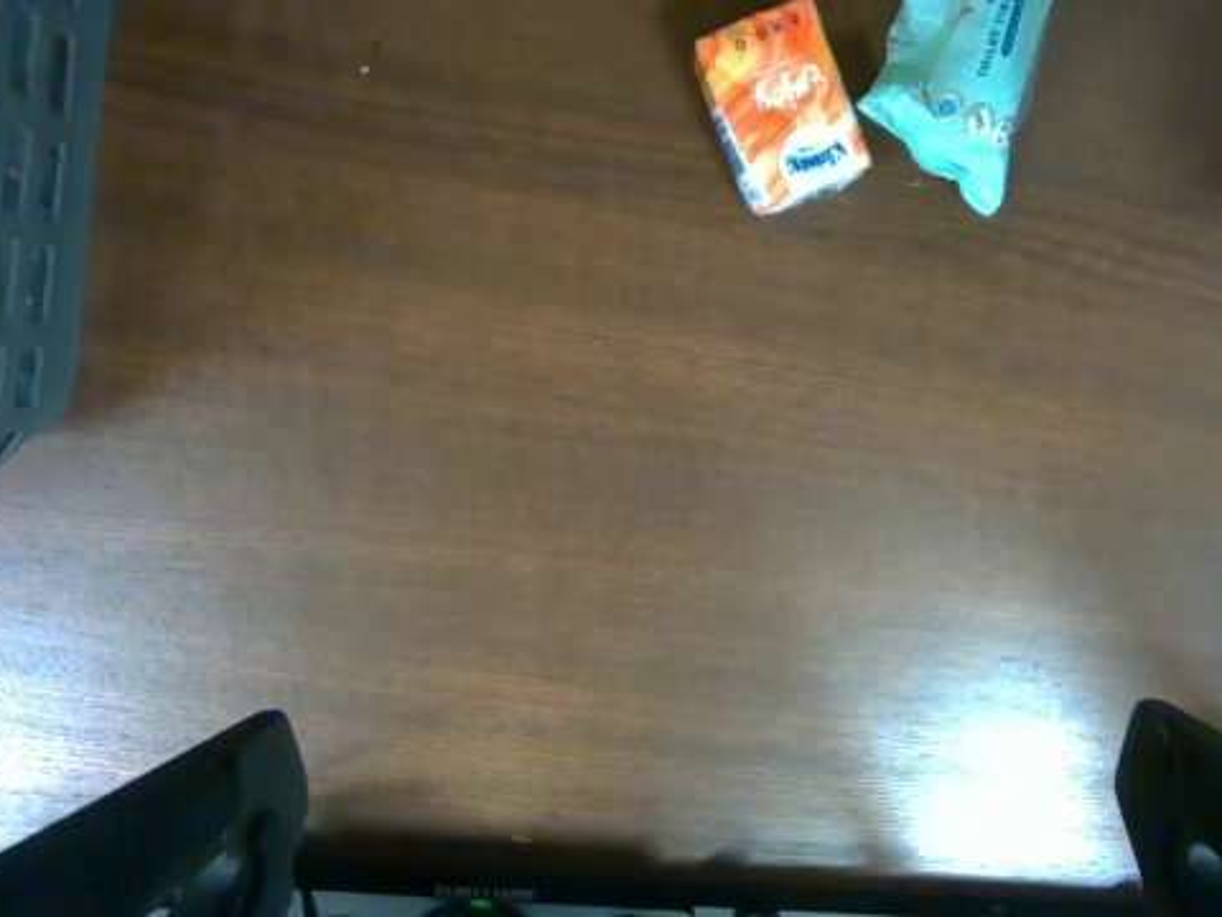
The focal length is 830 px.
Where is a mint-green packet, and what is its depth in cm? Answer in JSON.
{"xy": [950, 98], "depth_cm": 33.8}
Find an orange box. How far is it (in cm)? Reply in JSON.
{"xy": [770, 75], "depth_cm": 34.1}
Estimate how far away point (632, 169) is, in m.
0.365
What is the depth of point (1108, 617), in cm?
42.8
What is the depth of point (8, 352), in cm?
29.1
